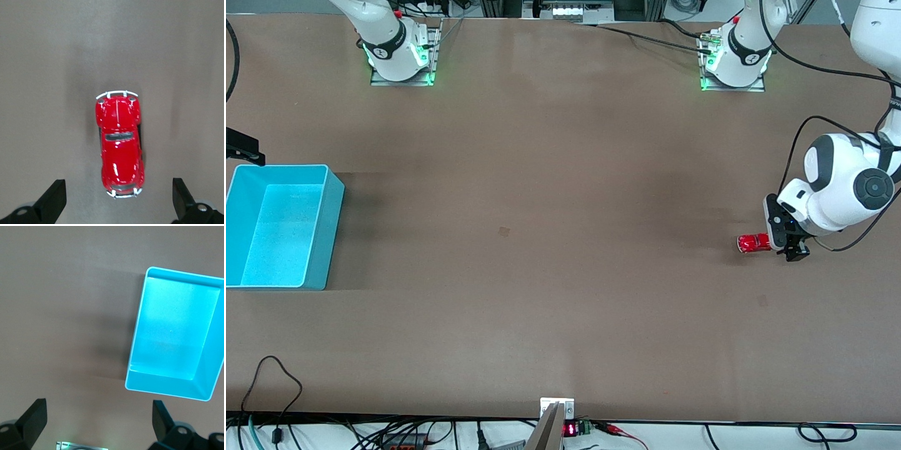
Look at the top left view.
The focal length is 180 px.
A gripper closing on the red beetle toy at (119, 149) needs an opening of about 0.04 m.
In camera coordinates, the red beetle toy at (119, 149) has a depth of 0.17 m.
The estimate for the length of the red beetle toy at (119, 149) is 0.12 m.
